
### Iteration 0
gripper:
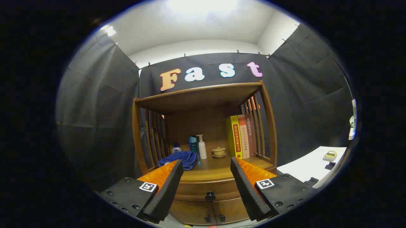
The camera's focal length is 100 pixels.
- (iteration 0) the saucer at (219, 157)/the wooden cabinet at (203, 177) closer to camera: the wooden cabinet

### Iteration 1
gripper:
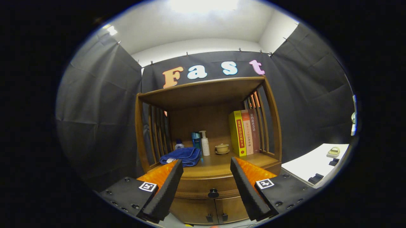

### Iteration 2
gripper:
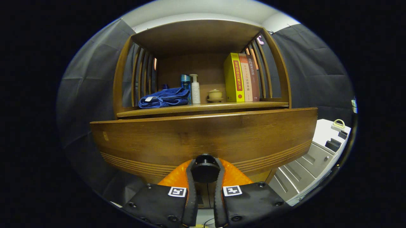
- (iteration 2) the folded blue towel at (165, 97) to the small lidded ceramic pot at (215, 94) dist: 272 millimeters
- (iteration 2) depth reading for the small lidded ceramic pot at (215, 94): 518 millimeters

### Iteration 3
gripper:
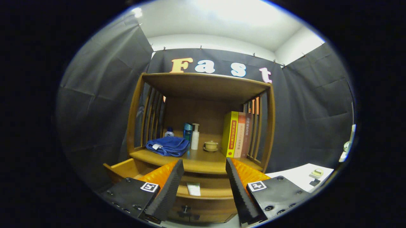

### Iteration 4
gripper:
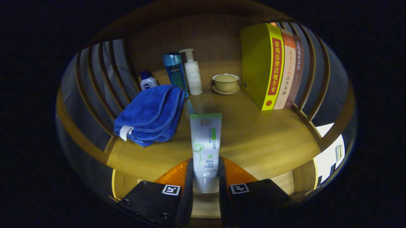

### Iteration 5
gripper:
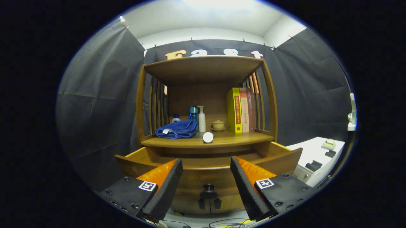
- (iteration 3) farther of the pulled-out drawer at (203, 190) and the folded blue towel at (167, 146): the folded blue towel
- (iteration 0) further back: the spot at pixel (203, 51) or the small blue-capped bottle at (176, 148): the spot at pixel (203, 51)
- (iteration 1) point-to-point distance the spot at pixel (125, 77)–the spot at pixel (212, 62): 1072 millimeters
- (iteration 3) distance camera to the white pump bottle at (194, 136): 636 millimeters
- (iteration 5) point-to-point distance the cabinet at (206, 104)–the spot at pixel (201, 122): 145 millimeters
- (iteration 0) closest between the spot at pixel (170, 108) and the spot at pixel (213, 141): the spot at pixel (170, 108)
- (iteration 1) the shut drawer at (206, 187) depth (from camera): 306 millimeters
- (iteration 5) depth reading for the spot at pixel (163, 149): 510 millimeters
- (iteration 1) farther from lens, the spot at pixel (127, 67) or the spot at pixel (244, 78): the spot at pixel (127, 67)
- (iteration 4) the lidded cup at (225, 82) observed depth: 286 millimeters
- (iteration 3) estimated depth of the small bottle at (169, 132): 638 millimeters
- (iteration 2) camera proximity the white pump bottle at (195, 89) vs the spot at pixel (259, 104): the spot at pixel (259, 104)
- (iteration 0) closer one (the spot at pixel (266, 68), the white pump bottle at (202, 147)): the white pump bottle at (202, 147)
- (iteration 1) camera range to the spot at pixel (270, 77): 1037 millimeters
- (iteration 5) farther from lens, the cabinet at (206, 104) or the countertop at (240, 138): the cabinet
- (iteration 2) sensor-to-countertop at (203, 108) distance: 248 millimeters
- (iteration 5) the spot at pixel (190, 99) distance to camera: 713 millimeters
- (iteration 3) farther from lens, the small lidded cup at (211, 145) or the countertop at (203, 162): the small lidded cup
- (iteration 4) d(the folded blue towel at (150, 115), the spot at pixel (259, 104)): 275 millimeters
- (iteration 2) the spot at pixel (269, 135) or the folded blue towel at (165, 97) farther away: the folded blue towel at (165, 97)
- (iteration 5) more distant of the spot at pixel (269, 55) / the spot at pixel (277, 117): the spot at pixel (269, 55)
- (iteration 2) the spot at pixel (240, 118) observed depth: 139 millimeters
